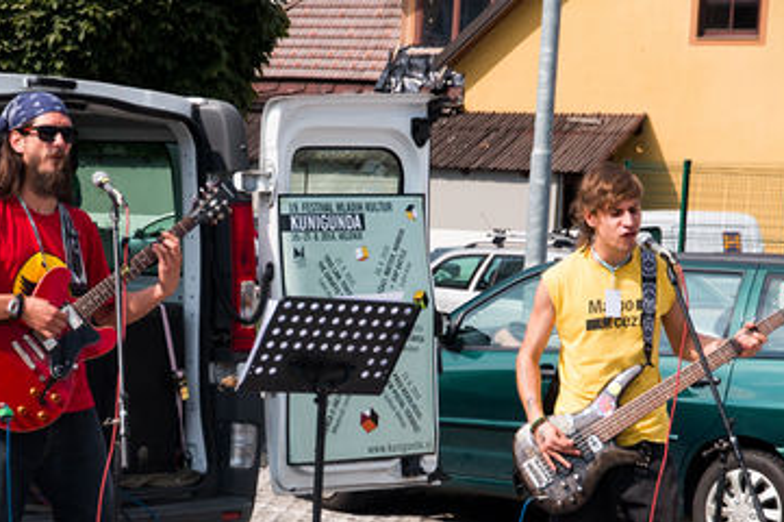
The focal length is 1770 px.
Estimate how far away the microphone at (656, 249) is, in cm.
598.8
